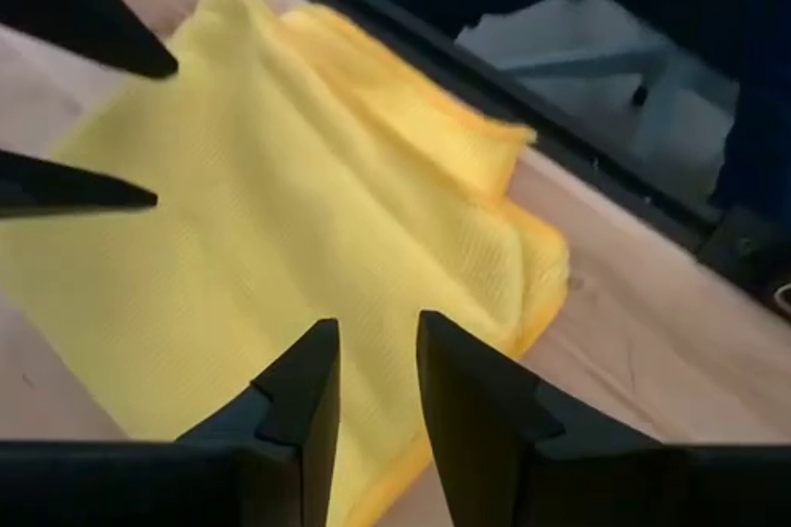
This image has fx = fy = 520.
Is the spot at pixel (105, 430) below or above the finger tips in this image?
below

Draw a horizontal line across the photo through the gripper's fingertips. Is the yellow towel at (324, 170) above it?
yes

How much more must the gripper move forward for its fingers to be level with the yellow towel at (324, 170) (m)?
0.06

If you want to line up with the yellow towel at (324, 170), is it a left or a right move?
left

